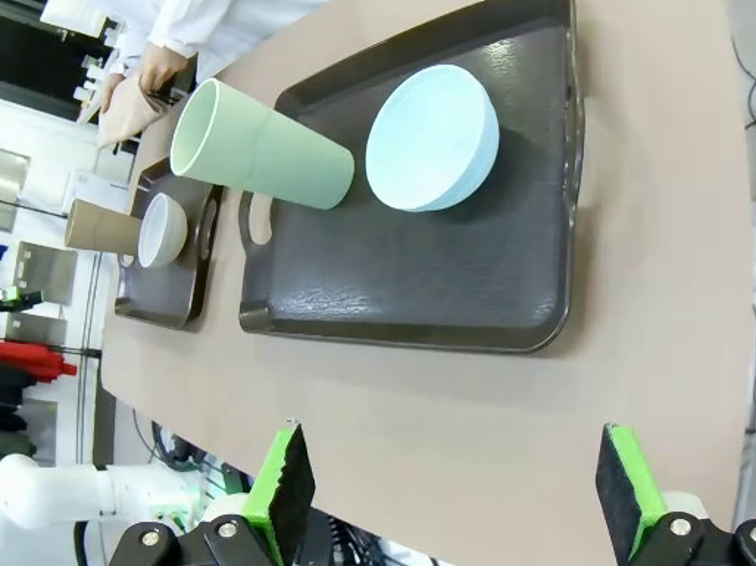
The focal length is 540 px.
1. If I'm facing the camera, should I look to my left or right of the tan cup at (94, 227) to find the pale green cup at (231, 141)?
left
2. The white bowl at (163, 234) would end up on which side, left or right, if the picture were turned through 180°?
right
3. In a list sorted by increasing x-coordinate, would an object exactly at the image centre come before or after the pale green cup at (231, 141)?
after
